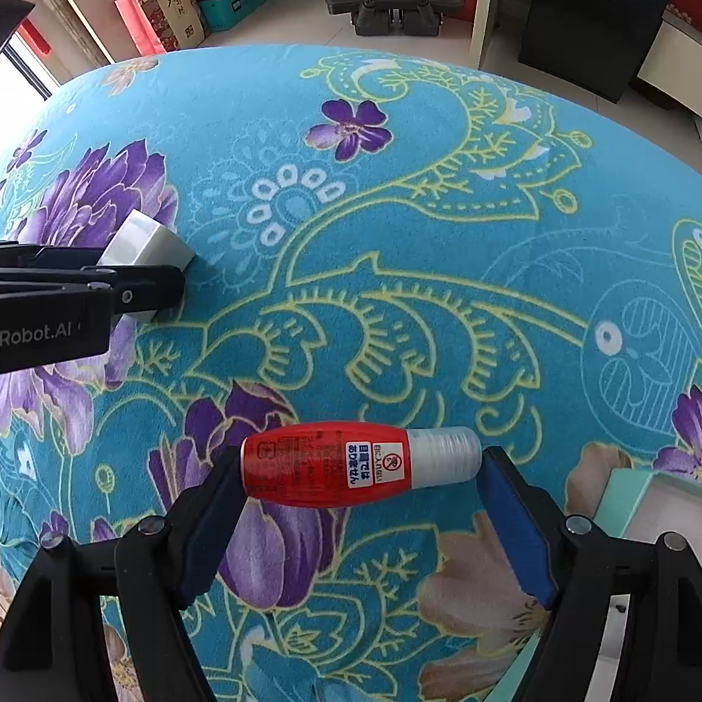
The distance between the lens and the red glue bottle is 0.10 m.
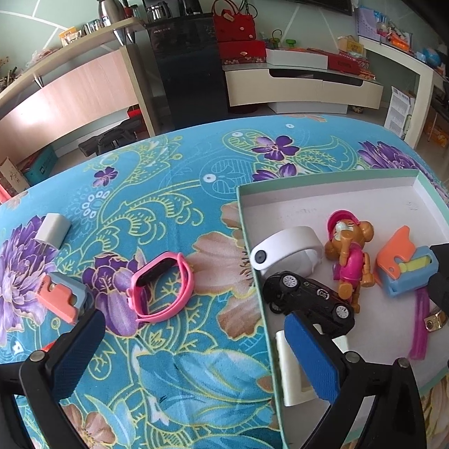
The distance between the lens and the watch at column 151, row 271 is 0.18 m.
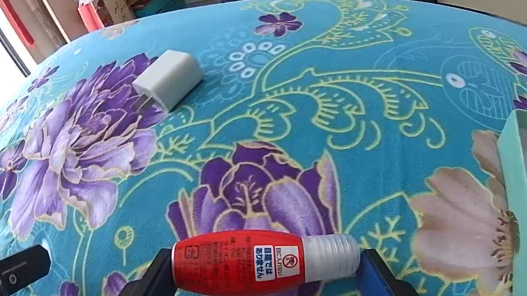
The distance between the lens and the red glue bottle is 0.10 m.
